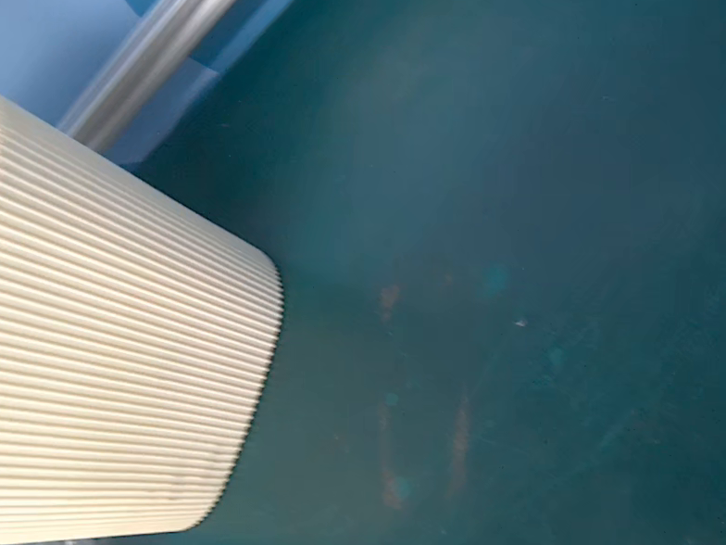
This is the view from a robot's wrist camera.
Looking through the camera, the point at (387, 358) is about 36 cm away.
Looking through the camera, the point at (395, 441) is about 34 cm away.
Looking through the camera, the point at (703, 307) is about 27 cm away.
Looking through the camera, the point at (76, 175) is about 32 cm away.
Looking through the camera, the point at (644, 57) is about 32 cm away.
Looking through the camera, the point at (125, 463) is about 35 cm away.
